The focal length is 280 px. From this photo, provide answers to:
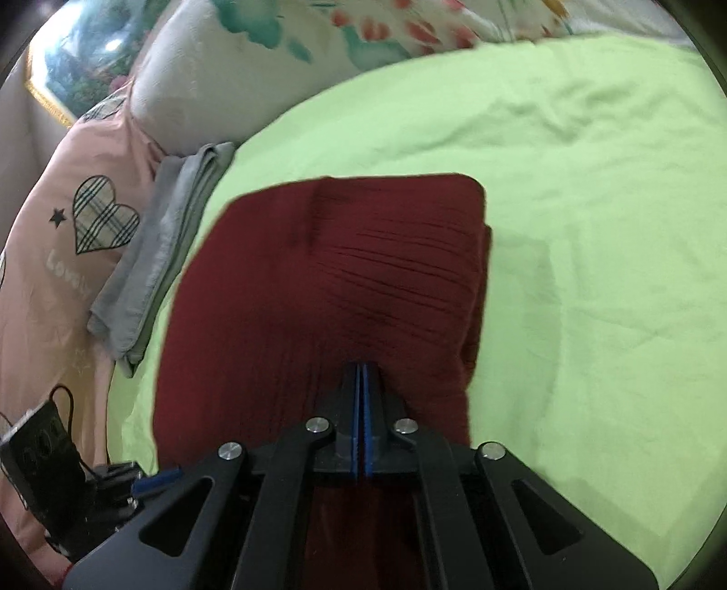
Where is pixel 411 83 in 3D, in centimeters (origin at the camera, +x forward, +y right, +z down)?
(26.0, 6.2, -26.0)

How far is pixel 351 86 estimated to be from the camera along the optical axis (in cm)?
32.3

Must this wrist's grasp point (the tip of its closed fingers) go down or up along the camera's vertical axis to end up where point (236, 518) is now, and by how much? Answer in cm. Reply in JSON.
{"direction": "down", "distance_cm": 1.8}

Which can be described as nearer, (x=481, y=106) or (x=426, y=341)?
(x=426, y=341)

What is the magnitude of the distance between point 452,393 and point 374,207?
108 mm

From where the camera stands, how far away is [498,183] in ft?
0.57

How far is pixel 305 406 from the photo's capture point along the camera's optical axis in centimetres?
11.5

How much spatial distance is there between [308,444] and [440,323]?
6.8cm

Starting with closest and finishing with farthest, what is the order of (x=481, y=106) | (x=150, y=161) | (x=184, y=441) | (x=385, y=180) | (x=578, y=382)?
(x=578, y=382), (x=184, y=441), (x=385, y=180), (x=481, y=106), (x=150, y=161)

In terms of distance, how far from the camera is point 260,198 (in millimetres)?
192

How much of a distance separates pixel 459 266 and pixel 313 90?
1.423 ft

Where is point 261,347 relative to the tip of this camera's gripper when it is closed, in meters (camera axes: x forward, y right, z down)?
(0.003, -0.051, -0.012)

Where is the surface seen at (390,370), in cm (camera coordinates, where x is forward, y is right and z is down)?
(11.0, 1.2, 2.9)

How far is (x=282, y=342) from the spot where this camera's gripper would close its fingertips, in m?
0.04

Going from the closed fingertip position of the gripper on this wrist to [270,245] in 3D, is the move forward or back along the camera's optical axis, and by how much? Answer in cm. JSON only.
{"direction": "forward", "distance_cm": 3.4}

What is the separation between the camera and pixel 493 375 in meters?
0.13

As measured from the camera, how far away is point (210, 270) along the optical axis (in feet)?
0.57

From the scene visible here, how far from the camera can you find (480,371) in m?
0.13

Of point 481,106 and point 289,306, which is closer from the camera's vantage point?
point 289,306

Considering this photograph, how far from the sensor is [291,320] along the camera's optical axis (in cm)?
13.3

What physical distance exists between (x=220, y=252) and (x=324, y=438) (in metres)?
0.16

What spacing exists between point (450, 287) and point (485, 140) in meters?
0.17

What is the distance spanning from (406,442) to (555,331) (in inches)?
3.90

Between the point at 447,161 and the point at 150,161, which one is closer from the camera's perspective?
the point at 447,161

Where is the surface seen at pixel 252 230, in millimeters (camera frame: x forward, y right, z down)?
(176, -73, -47)

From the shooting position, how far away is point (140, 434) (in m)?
0.27

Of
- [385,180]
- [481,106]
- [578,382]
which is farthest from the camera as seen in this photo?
[481,106]
